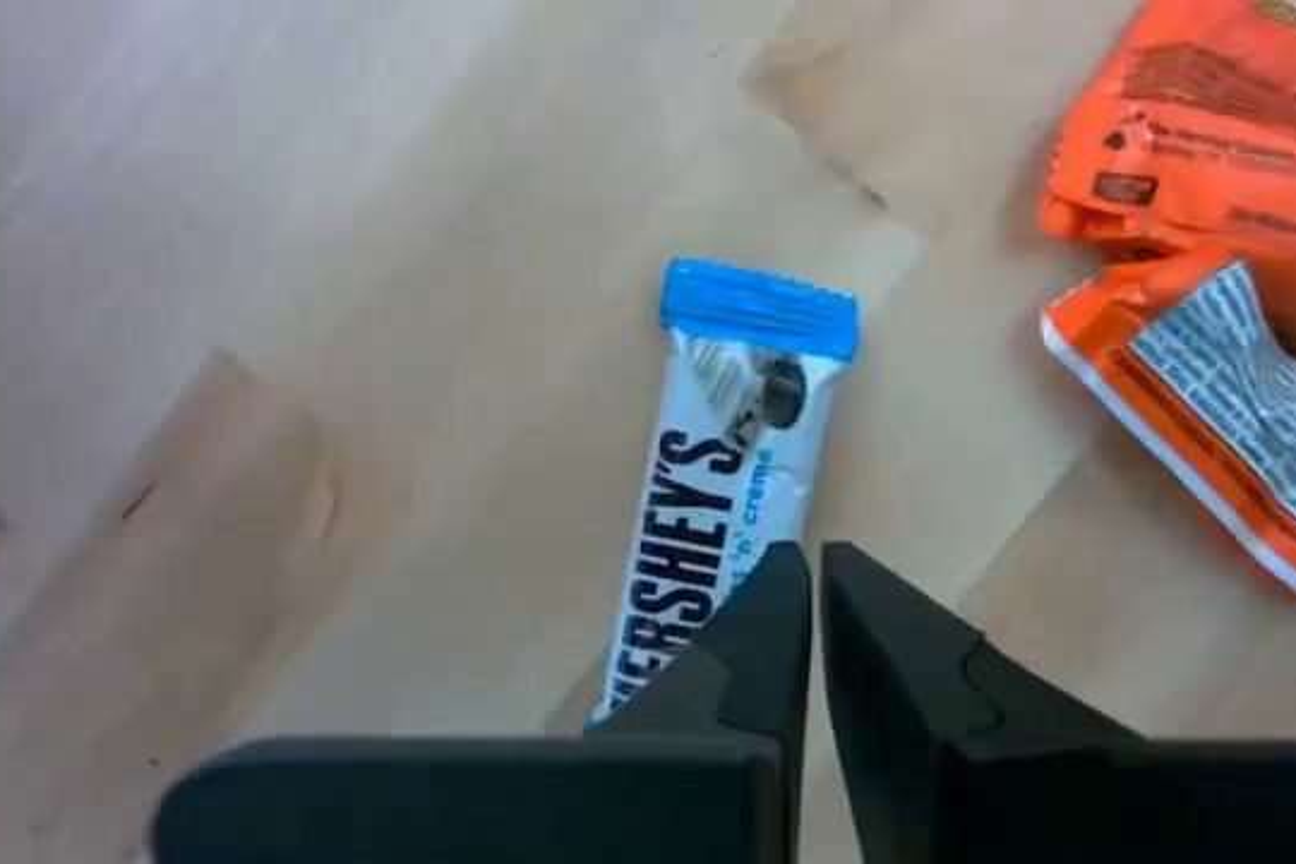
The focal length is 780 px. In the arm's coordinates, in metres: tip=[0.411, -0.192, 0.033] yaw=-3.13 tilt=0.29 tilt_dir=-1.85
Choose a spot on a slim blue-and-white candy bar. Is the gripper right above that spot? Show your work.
Slim blue-and-white candy bar: pixel (762, 327)
Spot straight below the gripper: (792, 542)
Gap right in the picture ≈ -0.006 m
Gap up in the picture ≈ 0.037 m
Picture right, in the arm's axes = (cos(yaw), sin(yaw)) = (cos(-3.13), sin(-3.13)) = (-1.000, -0.012)
Picture up, in the arm's axes = (-sin(yaw), cos(yaw)) = (0.012, -1.000)
Move = gap right × picture right + gap up × picture up = -0.006 × (-1.000, -0.012) + 0.037 × (0.012, -1.000) = (0.006, -0.037) m
New position = tip + move = (0.411, -0.192) + (0.006, -0.037) = (0.417, -0.229) m
Length of the move = √(0.006² + (-0.037)²) = 0.037 m
Lined up (within 0.02 m)? 0.037 ≥ 0.02, so no
